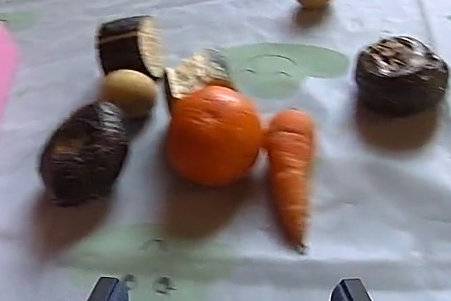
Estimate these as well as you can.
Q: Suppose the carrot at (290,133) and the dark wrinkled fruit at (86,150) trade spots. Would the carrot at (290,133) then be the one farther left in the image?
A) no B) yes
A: B) yes
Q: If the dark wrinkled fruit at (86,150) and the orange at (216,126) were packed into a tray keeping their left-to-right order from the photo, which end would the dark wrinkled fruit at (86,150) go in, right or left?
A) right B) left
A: B) left
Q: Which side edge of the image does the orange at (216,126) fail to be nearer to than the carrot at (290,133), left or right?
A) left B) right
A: B) right
